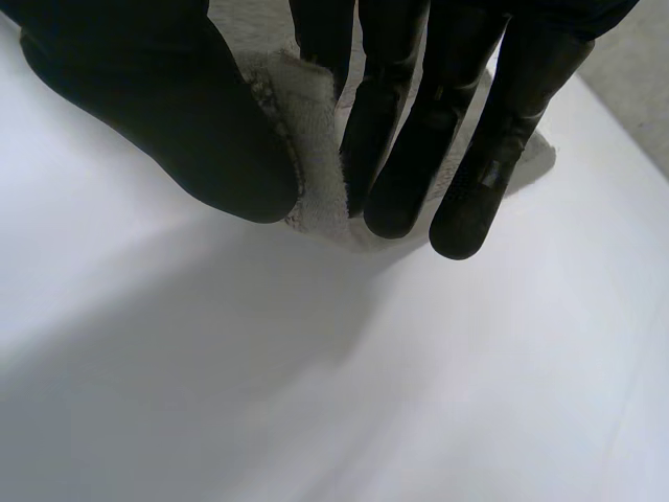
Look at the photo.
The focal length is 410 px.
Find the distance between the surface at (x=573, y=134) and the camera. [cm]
Close to 46.5 cm.

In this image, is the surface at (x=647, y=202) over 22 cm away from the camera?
yes

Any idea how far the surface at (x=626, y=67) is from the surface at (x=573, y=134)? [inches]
Roughly 6.8 in.

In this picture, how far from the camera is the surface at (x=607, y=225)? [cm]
The depth is 41.0 cm.

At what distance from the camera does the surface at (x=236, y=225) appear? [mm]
The surface at (x=236, y=225) sits about 210 mm away.

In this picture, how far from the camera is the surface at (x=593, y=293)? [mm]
Its depth is about 343 mm.

